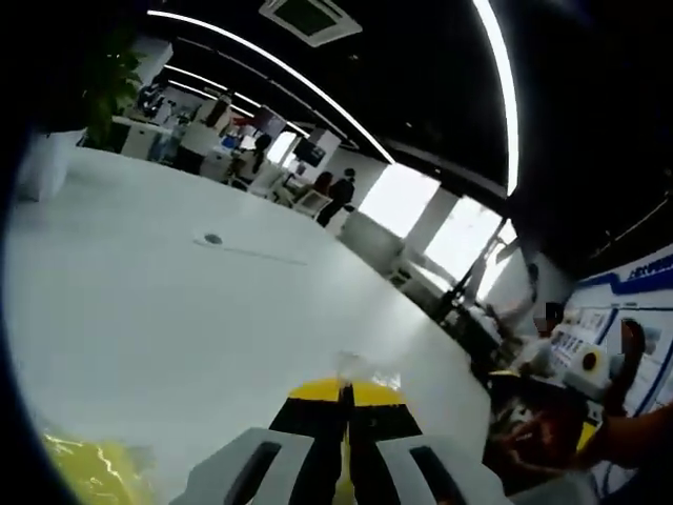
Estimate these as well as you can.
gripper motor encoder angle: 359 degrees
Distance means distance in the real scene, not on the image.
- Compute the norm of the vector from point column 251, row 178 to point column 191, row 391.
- I'd say 2.671 m.
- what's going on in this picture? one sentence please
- a gripper is held over a big white table in an open office, with people and desks in the background and a clear and yellow plastic-looking item at the lower left.
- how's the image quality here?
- a bit blurry, with blown-out windows and dark edges
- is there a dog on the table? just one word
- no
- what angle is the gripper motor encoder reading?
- the gripper motor encoder reads 359 degrees.
